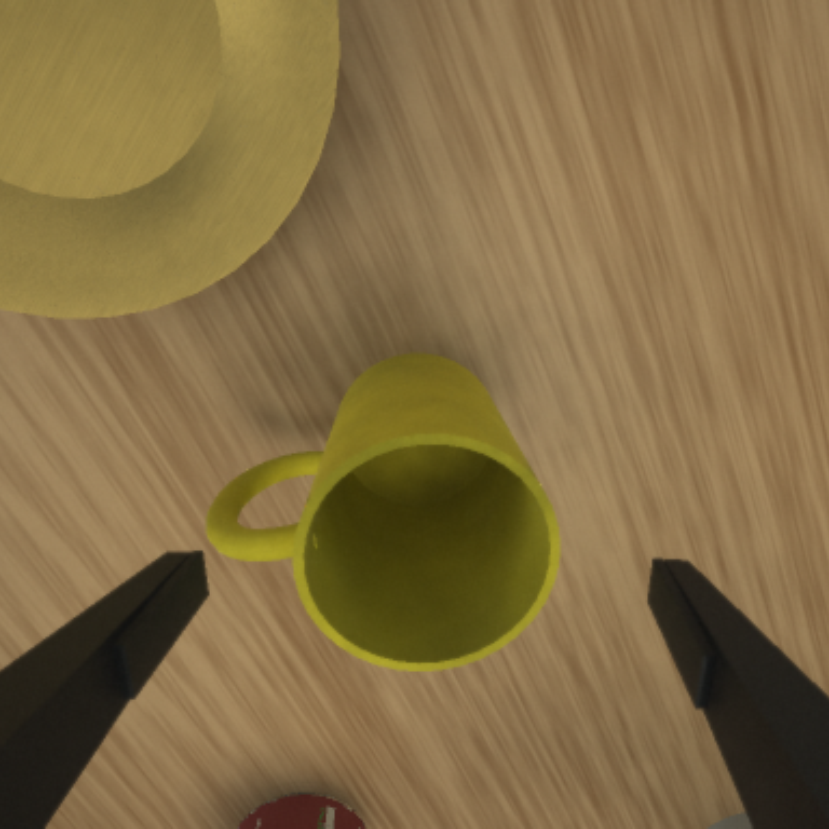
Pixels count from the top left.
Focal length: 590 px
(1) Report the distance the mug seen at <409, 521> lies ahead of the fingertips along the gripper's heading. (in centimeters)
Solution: 11.3 cm or so.
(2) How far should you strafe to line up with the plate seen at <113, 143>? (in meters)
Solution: 0.126 m to the left, roughly.
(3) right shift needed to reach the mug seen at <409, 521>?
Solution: no
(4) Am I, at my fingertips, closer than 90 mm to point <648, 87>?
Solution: no
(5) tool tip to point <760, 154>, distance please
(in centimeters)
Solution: That's about 23.4 cm.
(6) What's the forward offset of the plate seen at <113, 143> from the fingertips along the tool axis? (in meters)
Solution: That'd be 0.121 m.
